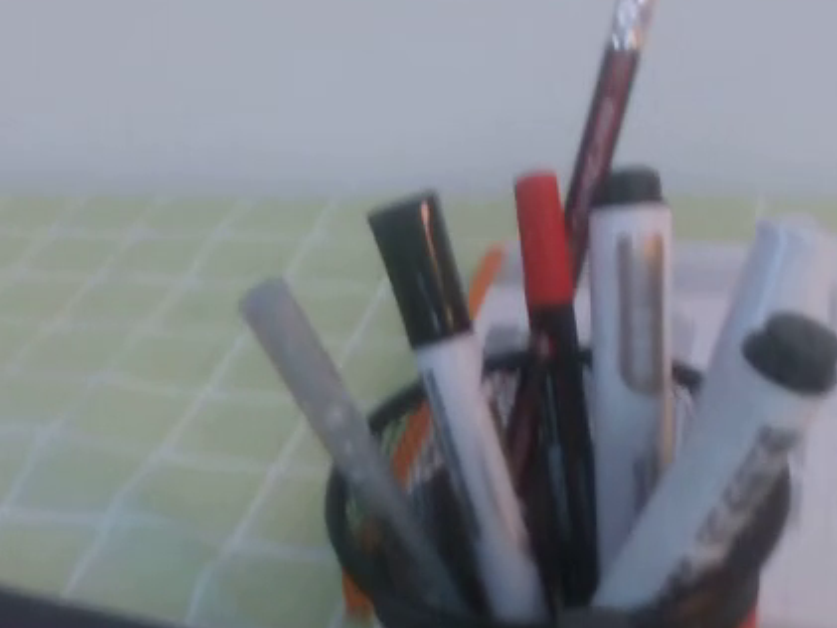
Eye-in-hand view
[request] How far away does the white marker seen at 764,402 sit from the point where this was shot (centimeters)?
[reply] ~19.3 cm
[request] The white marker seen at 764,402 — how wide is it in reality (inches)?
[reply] ~0.6 in
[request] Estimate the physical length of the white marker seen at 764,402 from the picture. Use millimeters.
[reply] ~61 mm
